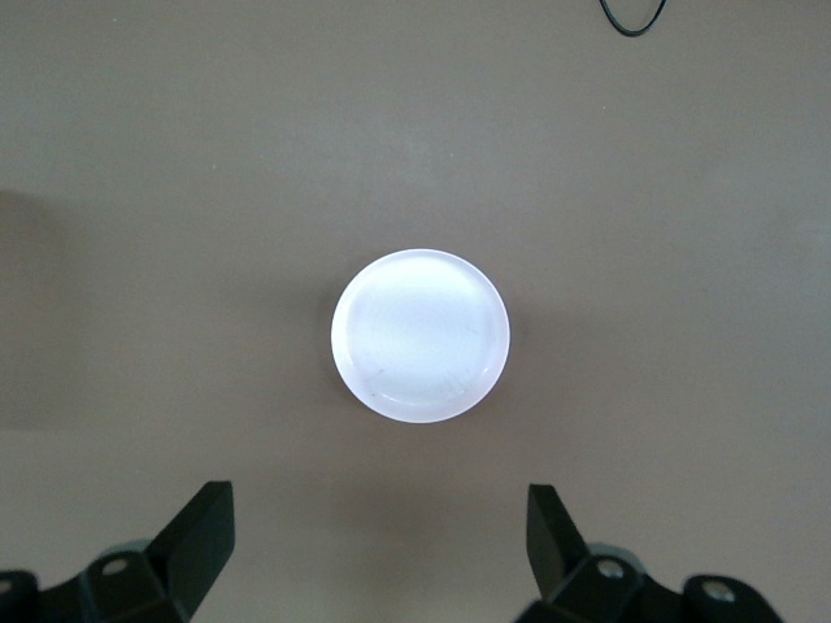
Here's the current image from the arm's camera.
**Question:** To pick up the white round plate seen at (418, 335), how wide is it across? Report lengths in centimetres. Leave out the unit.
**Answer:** 18.4

